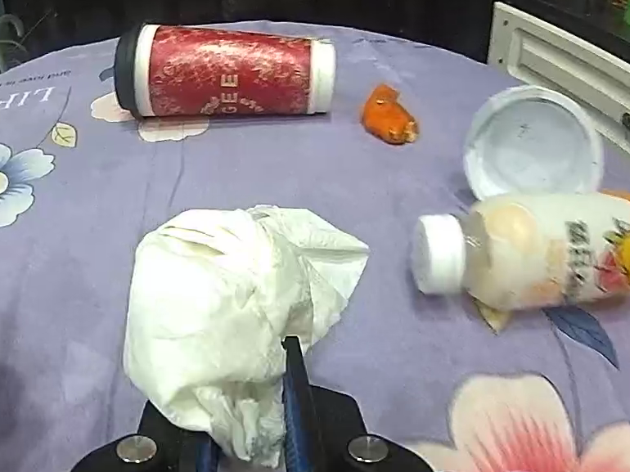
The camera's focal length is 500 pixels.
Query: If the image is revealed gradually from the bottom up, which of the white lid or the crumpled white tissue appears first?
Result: the crumpled white tissue
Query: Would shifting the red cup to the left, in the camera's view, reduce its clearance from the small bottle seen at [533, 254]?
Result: no
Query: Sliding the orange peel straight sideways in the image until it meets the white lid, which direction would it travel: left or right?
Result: right
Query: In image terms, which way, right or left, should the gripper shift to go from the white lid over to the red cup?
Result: left
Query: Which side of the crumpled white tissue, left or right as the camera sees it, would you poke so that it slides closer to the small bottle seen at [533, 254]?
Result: left
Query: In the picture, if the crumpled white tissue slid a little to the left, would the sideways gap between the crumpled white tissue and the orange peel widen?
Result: yes
